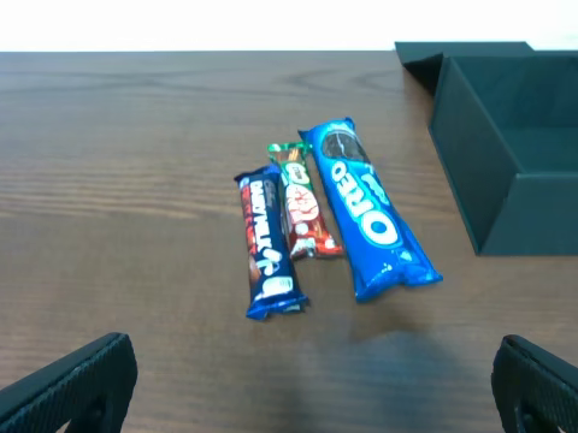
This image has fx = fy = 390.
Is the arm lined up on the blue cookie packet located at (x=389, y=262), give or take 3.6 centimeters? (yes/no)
No.
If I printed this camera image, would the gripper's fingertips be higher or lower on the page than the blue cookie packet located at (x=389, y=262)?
Lower.
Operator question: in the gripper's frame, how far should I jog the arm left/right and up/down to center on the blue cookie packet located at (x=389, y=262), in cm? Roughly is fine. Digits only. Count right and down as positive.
(5, 6)
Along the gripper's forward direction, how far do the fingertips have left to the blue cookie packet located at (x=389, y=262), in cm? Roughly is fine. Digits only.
14
